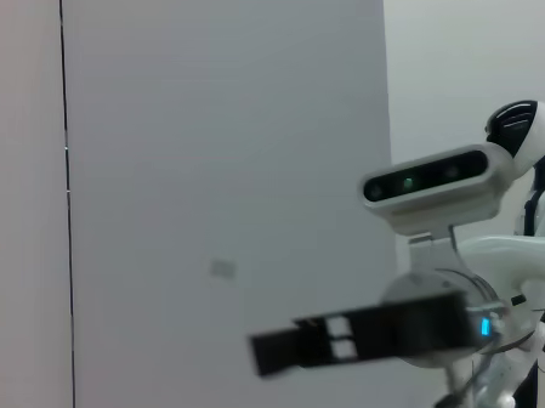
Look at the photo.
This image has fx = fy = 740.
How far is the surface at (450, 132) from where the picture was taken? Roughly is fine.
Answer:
About 231 cm.
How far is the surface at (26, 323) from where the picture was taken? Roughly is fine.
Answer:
About 80 cm.
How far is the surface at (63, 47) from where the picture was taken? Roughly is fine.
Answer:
About 93 cm.
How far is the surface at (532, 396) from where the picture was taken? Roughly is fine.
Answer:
About 198 cm.
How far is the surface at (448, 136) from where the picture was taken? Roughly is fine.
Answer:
About 231 cm.
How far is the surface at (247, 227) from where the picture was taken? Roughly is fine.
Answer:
About 86 cm.
